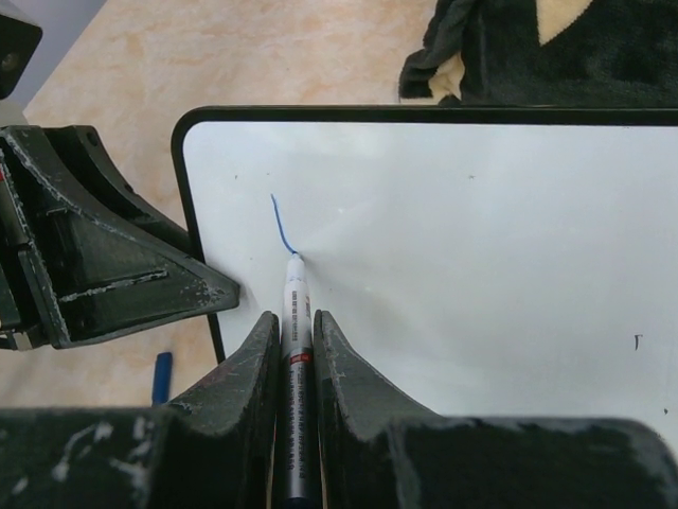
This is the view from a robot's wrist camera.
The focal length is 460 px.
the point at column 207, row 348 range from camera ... 35 centimetres
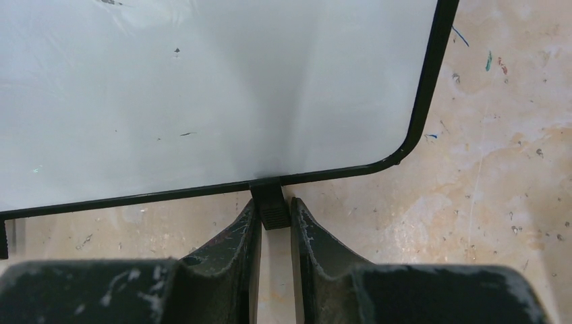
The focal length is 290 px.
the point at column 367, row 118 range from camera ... 9 centimetres
